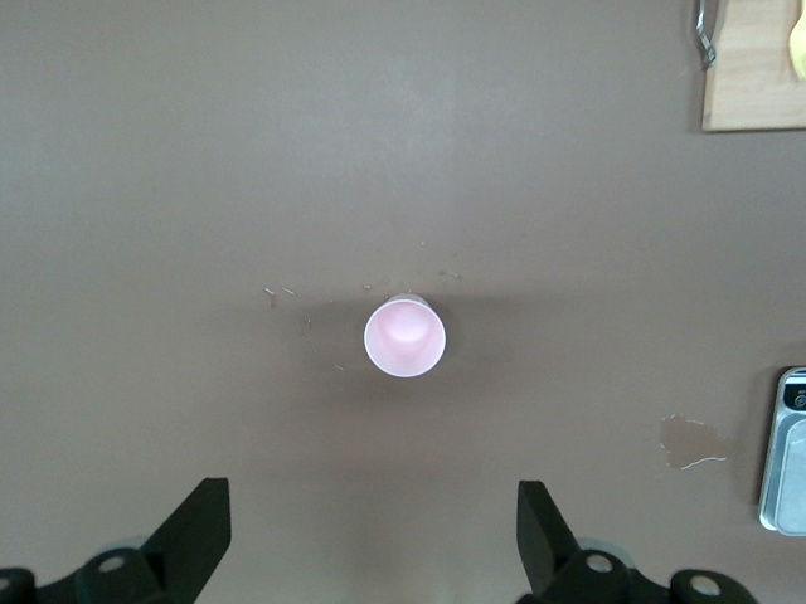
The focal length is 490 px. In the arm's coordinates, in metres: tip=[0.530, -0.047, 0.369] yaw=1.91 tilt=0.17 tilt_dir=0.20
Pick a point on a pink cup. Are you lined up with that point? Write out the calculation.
Pink cup: pixel (404, 334)
Going straight down, the gripper lands at: (405, 278)
Offset right in the picture ≈ -0.001 m
Offset up in the picture ≈ -0.060 m
Picture right, in the arm's axes = (cos(yaw), sin(yaw)) = (cos(1.91), sin(1.91)) = (-0.333, 0.943)
Picture up, in the arm's axes = (-sin(yaw), cos(yaw)) = (-0.943, -0.333)
Move = offset right * picture right + offset up * picture up = -0.001 * (-0.333, 0.943) + (-0.060) * (-0.943, -0.333) = (0.057, 0.019) m
Target = tip + move = (0.530, -0.047) + (0.057, 0.019) = (0.587, -0.028) m
Distance to move = sqrt(0.057^2 + 0.019^2) = 0.060 m
Lined up (within 0.02 m)? 0.060 >= 0.02, so no
